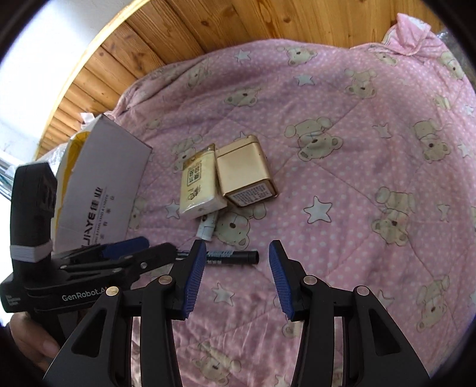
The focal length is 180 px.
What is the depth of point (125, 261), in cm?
11.2
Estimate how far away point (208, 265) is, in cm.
19.2
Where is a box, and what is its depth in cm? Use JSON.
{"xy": [245, 178], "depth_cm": 15.7}
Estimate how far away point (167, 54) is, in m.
0.27
